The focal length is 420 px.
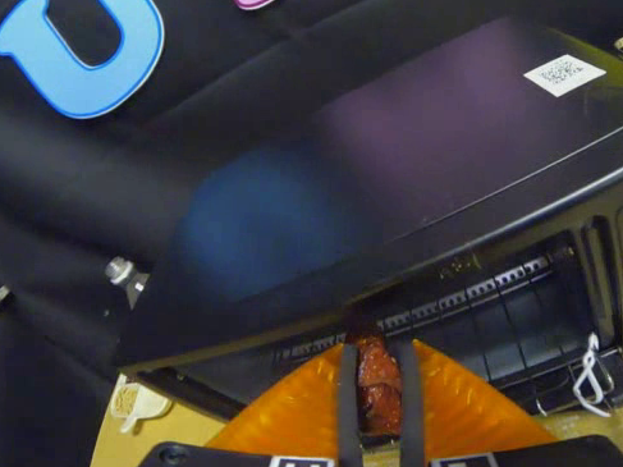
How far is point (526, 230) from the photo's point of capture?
12.7 centimetres

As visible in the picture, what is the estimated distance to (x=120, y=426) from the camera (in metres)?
0.50

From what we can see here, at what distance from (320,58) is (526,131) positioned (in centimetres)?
51.4

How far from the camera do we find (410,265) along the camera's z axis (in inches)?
5.70

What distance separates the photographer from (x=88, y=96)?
649 mm

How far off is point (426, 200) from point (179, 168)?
0.65 metres

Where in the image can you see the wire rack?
[484,316]

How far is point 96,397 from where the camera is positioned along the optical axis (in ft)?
3.30

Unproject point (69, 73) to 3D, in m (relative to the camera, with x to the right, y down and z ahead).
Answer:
(-0.456, -0.306, 0.620)

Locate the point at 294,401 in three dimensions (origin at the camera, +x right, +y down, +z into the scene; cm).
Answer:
(-0.6, 5.2, 10.6)

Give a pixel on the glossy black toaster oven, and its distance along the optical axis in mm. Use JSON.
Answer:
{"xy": [490, 213], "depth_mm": 138}

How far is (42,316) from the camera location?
3.307 feet

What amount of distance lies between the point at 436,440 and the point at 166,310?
191 mm

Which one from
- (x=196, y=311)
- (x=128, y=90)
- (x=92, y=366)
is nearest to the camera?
(x=196, y=311)

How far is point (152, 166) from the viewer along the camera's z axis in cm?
73.5

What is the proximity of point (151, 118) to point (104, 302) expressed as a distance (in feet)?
1.95

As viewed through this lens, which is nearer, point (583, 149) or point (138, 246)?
point (583, 149)

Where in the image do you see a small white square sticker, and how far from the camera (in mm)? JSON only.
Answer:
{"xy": [566, 73], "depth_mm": 168}

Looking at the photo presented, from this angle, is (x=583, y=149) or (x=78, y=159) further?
(x=78, y=159)

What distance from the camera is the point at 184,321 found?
21.3cm
